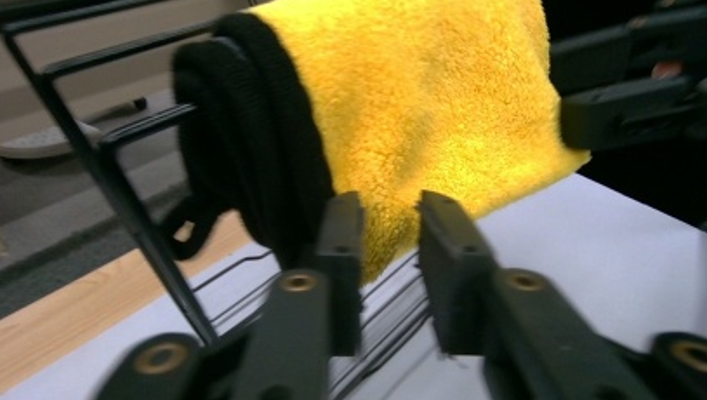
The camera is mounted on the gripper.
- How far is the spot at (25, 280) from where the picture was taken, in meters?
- 1.125 m.
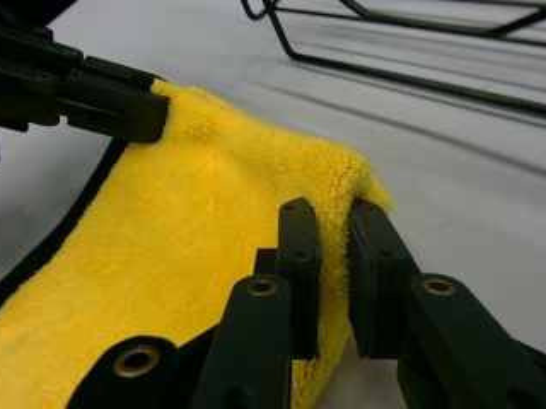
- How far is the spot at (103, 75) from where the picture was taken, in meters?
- 0.175 m.
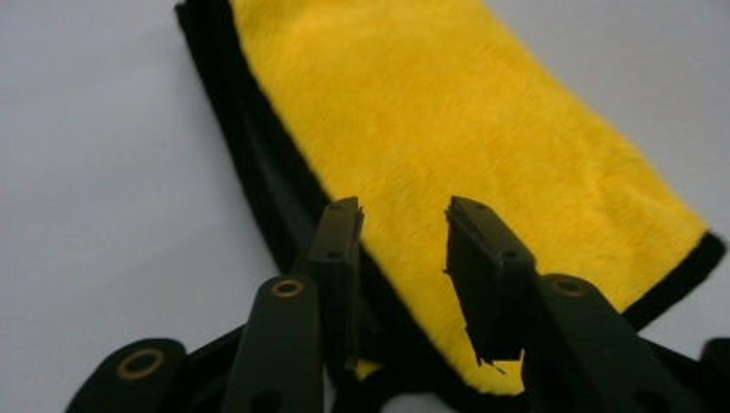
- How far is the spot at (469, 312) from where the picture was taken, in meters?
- 0.089 m.
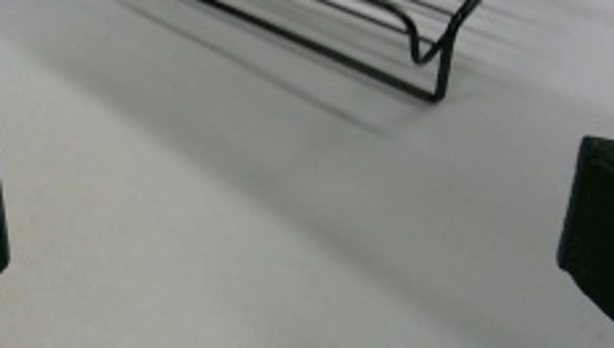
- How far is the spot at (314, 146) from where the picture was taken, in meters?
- 0.234 m.
